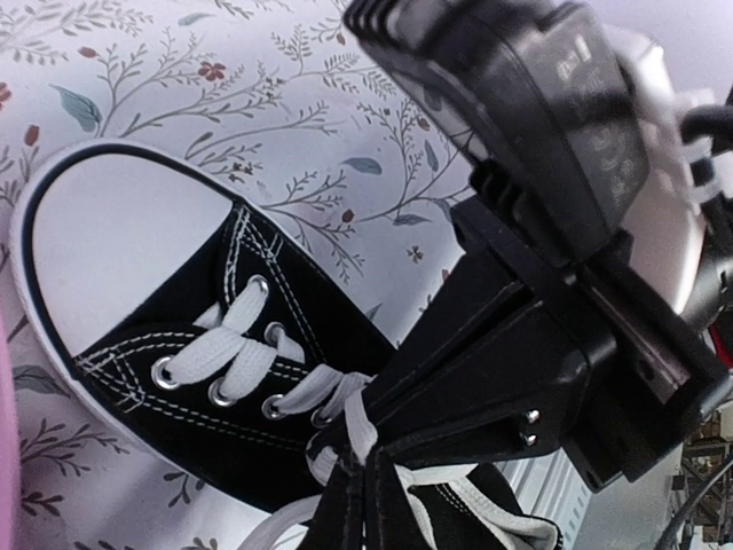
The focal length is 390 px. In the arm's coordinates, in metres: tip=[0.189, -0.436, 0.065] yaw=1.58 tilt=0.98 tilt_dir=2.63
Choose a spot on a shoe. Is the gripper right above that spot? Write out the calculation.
Shoe: at (189, 321)
Where the gripper would land: (274, 447)
Offset right in the picture: about -0.044 m
Offset up in the picture: about 0.037 m
Picture right, in the arm's axes = (cos(yaw), sin(yaw)) = (cos(1.58), sin(1.58)) = (-0.009, 1.000)
Picture up, in the arm's axes = (-sin(yaw), cos(yaw)) = (-1.000, -0.009)
Move = offset right * picture right + offset up * picture up = -0.044 * (-0.009, 1.000) + 0.037 * (-1.000, -0.009) = (-0.037, -0.044) m
Goal = tip + move = (0.189, -0.436) + (-0.037, -0.044) = (0.152, -0.480) m
Length of the move = sqrt((-0.037)^2 + (-0.044)^2) = 0.057 m
Lined up (within 0.02 m)? 0.057 >= 0.02, so no
